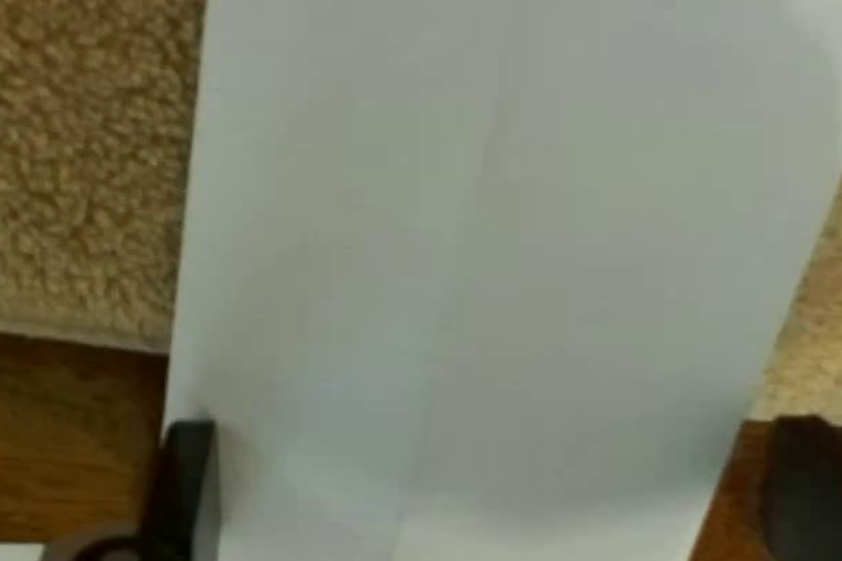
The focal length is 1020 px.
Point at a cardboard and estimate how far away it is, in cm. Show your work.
Pixel: (505, 198)
Edge pixels: (188, 195), (805, 259)
Size in the image = sqrt((805 - 188)^2 + (259 - 195)^2) = 620 px
Actual size ≈ 9.9 cm
Depth = focal length * actual size / size in the image = 1020 * 9.9 / 620 = 16.3 cm
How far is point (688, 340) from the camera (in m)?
0.168
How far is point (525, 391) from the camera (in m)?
0.169
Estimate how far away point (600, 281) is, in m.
0.162
